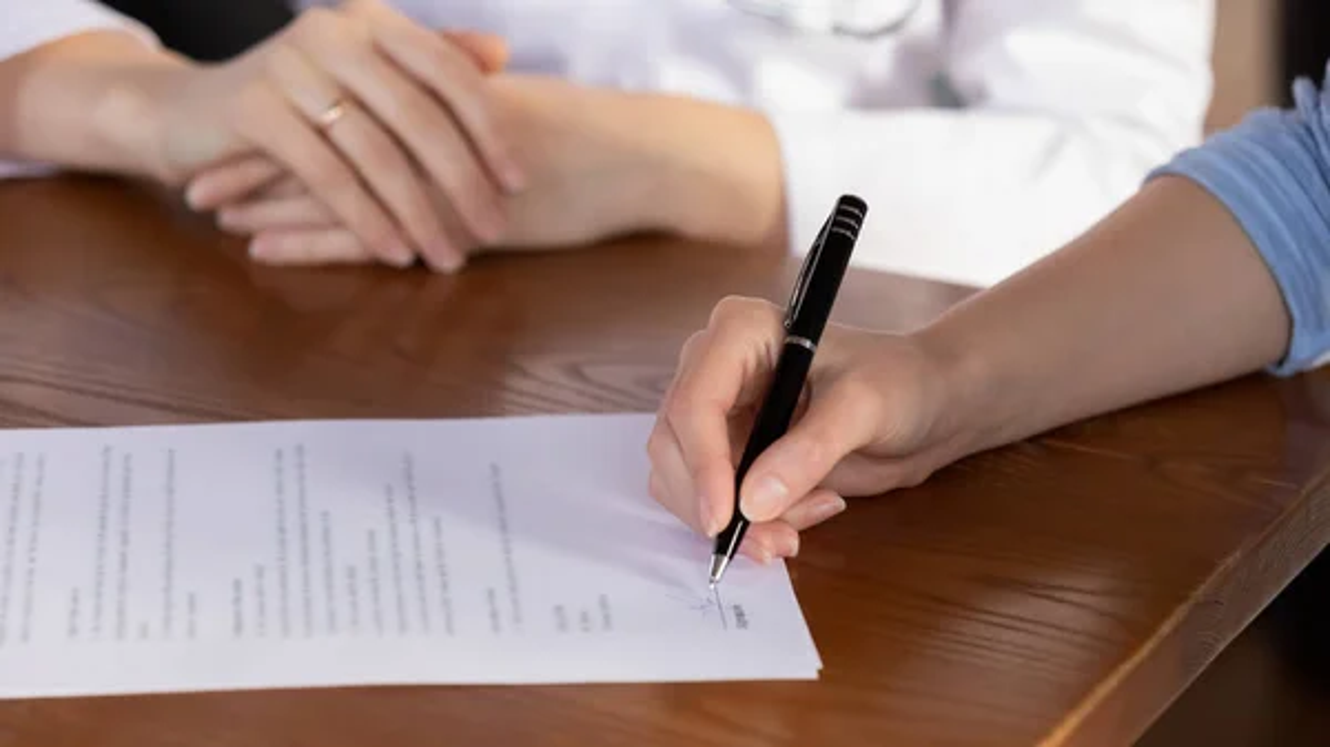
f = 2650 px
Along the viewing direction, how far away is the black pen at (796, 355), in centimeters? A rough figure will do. 84 centimeters.
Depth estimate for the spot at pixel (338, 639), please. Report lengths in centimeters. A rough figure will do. 78 centimeters.
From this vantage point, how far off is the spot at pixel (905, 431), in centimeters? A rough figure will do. 86 centimeters.
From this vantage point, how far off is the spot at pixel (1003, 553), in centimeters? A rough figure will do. 84 centimeters.
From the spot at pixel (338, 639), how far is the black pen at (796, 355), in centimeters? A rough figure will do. 17 centimeters.
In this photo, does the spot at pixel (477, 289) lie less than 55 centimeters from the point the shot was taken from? No.
